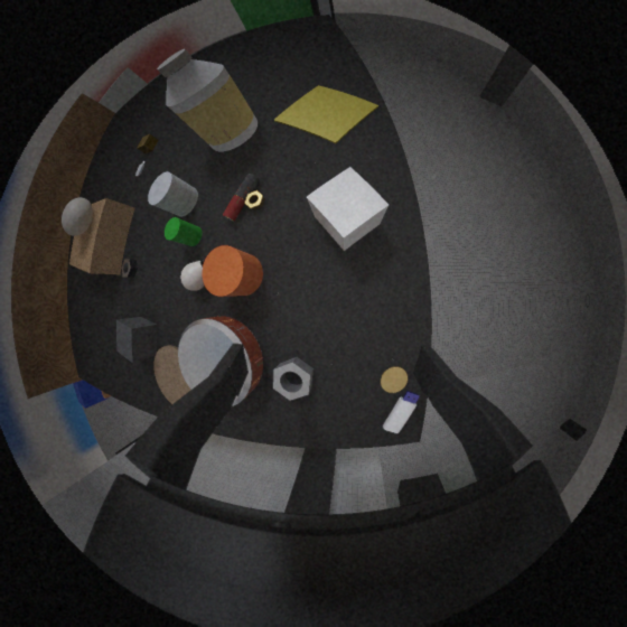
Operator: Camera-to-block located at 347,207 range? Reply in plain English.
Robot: Estimated at 12.9 centimetres.
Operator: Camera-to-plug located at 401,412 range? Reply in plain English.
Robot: Estimated at 16.5 centimetres.
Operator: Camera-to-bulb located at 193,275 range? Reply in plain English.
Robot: Estimated at 16.9 centimetres.
